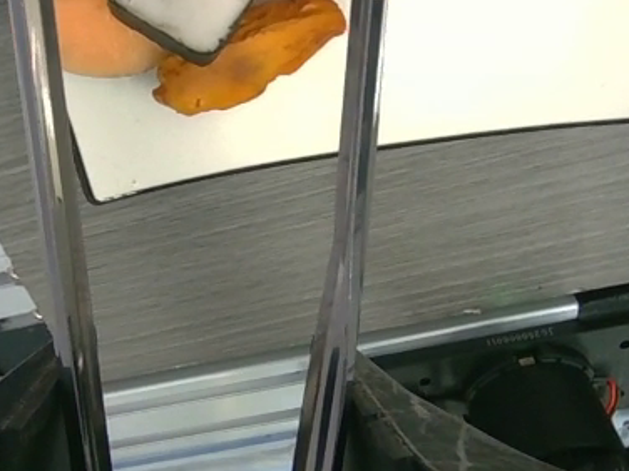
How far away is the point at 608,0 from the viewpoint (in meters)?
0.26

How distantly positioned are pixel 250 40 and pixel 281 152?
54 millimetres

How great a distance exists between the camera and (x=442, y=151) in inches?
12.24

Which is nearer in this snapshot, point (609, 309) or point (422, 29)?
point (422, 29)

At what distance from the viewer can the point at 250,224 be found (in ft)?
1.06

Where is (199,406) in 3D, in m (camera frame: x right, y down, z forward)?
(-0.064, 0.095, 0.395)

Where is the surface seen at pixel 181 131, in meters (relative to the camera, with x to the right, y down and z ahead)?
(-0.049, -0.038, 0.263)

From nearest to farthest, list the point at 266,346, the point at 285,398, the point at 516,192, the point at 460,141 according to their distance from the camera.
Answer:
1. the point at 460,141
2. the point at 516,192
3. the point at 266,346
4. the point at 285,398

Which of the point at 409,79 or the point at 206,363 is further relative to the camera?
the point at 206,363

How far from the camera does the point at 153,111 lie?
25.4 centimetres

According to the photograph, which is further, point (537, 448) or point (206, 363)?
point (206, 363)

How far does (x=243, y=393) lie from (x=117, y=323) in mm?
84

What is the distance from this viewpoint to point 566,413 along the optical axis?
1.136 ft

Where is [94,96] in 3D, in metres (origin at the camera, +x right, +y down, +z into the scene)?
(-0.078, -0.049, 0.248)

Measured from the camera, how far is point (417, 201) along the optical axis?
326mm

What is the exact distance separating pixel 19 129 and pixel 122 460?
0.23 meters

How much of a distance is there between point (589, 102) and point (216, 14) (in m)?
0.14

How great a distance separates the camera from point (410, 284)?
357mm

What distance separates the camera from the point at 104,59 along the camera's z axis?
0.23m

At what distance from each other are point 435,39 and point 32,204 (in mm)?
177

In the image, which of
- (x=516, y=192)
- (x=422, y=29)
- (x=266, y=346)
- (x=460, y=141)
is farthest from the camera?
(x=266, y=346)

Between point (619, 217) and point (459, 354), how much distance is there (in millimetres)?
101

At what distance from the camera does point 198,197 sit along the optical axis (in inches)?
12.17
